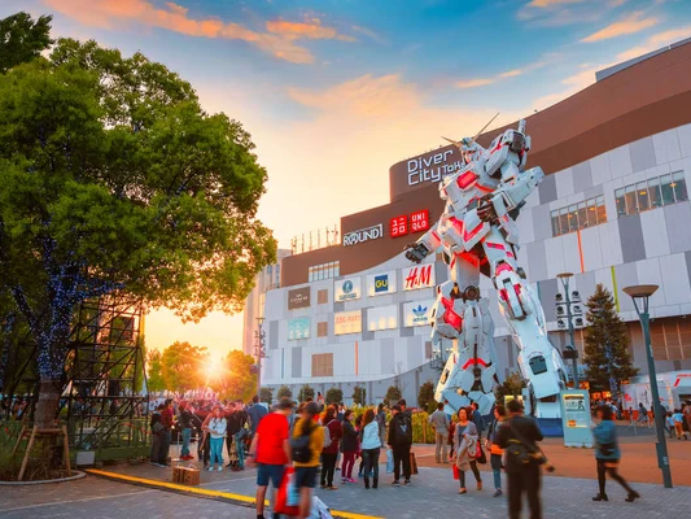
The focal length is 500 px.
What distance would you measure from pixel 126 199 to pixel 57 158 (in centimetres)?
183

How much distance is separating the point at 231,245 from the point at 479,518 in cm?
954

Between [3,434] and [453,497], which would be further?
[3,434]

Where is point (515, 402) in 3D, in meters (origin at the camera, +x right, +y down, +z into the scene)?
(2.34, 1.97, 6.88)

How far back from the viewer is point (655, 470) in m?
12.2

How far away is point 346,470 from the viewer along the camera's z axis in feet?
38.0

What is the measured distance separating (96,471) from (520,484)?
37.5ft

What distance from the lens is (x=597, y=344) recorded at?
127ft

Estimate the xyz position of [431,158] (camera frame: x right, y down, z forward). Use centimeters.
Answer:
(1097, -1290, 6407)

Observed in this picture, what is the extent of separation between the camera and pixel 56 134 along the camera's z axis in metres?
11.8

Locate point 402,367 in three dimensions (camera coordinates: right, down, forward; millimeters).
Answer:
(7027, 13369, 61557)

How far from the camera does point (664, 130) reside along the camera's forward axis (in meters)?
41.6

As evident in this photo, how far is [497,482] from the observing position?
9.47 m

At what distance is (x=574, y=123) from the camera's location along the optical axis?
48.6 m

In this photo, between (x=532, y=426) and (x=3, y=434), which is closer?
(x=532, y=426)

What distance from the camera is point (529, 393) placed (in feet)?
57.1

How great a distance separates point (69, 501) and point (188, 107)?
387 inches

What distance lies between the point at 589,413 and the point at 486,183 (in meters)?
8.63

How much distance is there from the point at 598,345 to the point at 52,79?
128 ft

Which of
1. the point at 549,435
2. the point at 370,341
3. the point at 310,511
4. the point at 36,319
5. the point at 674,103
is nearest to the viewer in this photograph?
the point at 310,511

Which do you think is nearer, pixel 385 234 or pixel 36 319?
pixel 36 319

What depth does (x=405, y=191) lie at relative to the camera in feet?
220

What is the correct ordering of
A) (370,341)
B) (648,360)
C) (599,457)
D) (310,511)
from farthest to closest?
(370,341)
(648,360)
(599,457)
(310,511)
